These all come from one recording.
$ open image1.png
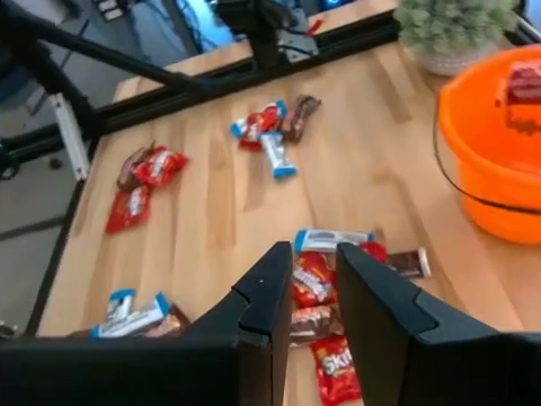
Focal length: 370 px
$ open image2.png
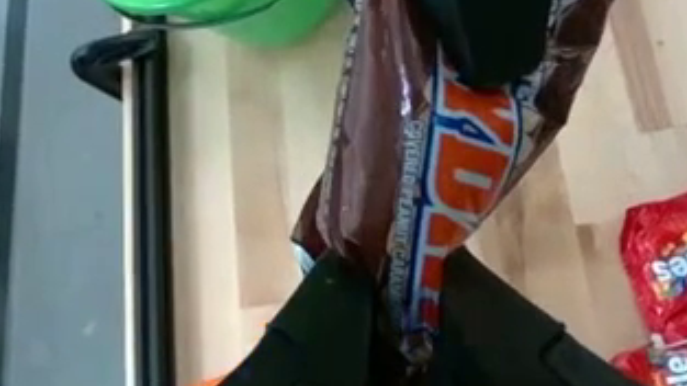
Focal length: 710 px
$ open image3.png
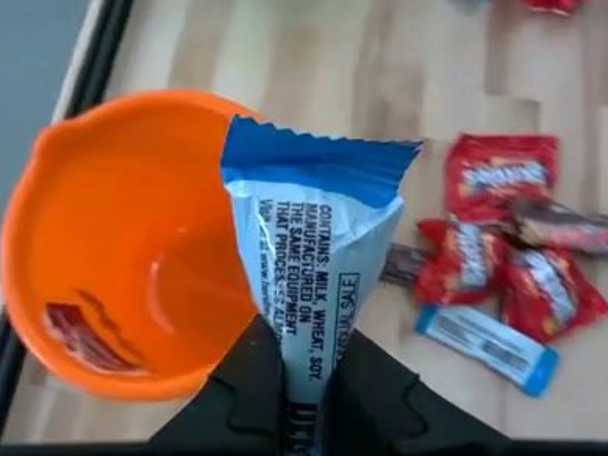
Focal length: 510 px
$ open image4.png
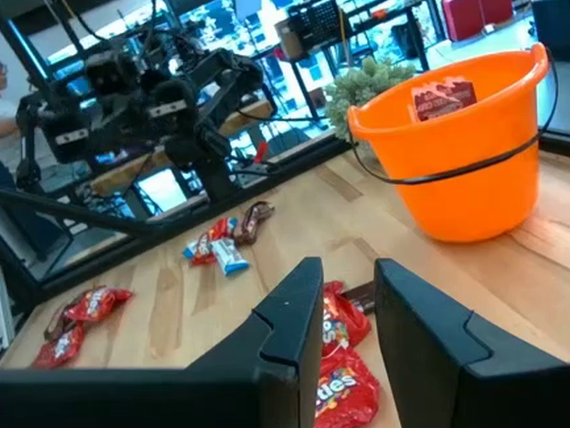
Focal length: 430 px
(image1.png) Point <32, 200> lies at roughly 2183 millimetres from the camera.
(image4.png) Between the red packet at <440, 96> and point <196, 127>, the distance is 397 millimetres.
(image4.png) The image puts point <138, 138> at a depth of 551 millimetres.
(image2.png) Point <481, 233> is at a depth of 428 millimetres.
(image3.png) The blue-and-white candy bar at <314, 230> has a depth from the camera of 78 millimetres.
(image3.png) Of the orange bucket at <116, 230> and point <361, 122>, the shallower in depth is the orange bucket at <116, 230>.
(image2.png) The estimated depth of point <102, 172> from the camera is 1655 millimetres.
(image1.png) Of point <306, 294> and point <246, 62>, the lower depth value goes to point <306, 294>.
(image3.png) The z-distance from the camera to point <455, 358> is 361 millimetres.
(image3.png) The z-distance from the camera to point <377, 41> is 448 millimetres.
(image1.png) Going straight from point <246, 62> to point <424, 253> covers 500 millimetres.
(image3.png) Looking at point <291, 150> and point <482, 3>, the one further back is point <482, 3>.
